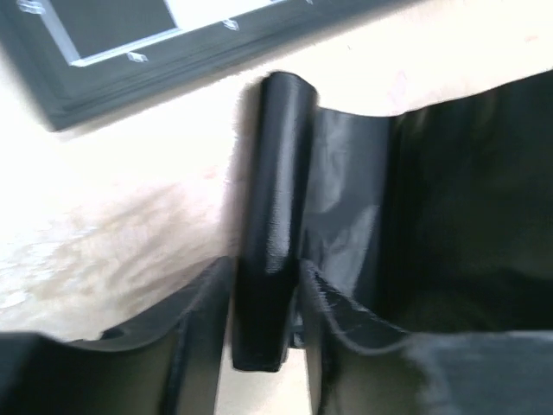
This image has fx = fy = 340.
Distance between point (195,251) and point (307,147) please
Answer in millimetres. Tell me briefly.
Roughly 66mm in a straight line.

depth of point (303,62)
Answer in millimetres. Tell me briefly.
159mm, roughly.

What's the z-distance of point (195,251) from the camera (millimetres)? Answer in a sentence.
It's roughly 146mm from the lens.

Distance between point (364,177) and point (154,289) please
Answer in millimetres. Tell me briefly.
About 116mm apart.

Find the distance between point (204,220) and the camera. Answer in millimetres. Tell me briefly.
Around 147mm.

